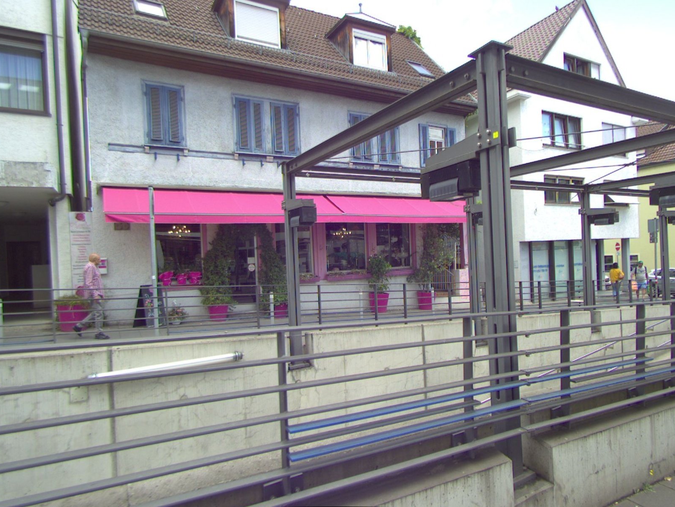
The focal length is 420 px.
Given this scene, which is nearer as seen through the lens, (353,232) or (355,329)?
(355,329)

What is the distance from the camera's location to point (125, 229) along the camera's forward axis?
33.9ft

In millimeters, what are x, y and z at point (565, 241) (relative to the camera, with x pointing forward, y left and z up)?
(19258, -10562, 536)

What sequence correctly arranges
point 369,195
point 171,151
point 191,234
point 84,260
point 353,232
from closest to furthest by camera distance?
point 84,260, point 171,151, point 369,195, point 191,234, point 353,232

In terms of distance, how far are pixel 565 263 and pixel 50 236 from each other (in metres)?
19.8

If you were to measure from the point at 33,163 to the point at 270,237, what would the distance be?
18.9ft

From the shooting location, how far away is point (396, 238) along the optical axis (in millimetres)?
19049

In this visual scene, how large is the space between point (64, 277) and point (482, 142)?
10.4 meters

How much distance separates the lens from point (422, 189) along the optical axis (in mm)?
2688

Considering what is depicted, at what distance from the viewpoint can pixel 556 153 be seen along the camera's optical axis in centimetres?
505

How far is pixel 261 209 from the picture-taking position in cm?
1071

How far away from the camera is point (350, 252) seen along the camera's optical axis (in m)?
16.6

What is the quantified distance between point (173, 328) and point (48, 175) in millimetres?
4079

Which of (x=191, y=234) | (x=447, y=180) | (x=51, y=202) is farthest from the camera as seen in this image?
(x=191, y=234)

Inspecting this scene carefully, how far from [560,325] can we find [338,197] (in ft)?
24.1

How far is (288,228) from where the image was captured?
486 cm

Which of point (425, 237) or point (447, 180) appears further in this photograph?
point (425, 237)

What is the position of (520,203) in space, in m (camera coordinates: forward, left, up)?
(17.30, -7.62, 1.98)

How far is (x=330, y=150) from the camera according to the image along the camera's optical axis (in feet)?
12.7

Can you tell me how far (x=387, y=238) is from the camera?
54.8ft

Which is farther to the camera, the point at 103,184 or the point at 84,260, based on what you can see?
the point at 103,184

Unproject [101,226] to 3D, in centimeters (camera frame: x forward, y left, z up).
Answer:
(1012, 574, 62)

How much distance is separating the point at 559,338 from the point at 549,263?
501 inches
